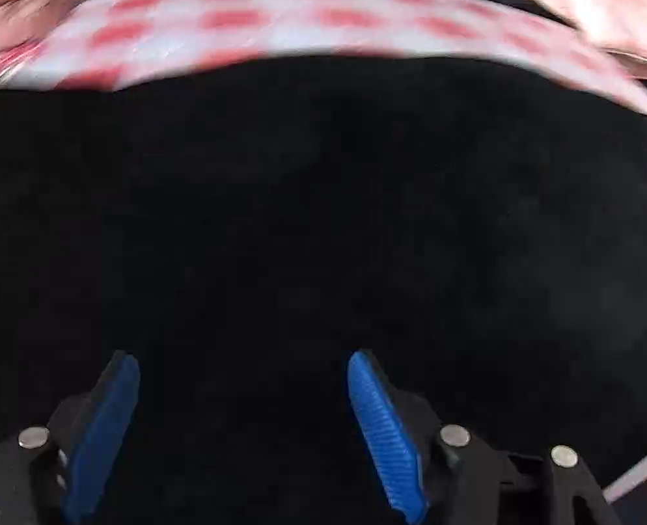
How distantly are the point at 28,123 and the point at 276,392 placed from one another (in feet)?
0.69

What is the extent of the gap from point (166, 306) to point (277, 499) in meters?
0.08

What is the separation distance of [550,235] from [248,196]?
0.15 metres

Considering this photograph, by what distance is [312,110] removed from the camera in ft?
0.69

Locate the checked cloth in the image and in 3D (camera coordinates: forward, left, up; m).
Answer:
(313, 19), at (0.332, 0.000, 0.230)

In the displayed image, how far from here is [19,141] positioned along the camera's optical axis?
0.17 m

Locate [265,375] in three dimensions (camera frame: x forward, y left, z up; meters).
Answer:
(0.128, 0.018, -0.037)

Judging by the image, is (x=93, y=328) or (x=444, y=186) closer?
(x=93, y=328)

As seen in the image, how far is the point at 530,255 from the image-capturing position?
0.562 feet

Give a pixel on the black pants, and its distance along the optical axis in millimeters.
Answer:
(313,246), 161 millimeters

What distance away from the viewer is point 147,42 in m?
0.28

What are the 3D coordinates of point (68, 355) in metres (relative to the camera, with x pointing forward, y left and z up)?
(0.123, 0.092, -0.035)

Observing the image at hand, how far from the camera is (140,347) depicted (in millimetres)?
128

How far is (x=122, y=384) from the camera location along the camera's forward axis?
0.301ft

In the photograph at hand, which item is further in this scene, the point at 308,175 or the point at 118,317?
the point at 308,175

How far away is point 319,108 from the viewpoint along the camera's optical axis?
21.1cm

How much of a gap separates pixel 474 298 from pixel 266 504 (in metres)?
0.11

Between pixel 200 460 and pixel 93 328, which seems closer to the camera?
pixel 200 460

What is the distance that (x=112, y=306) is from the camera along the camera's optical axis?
5.33 inches
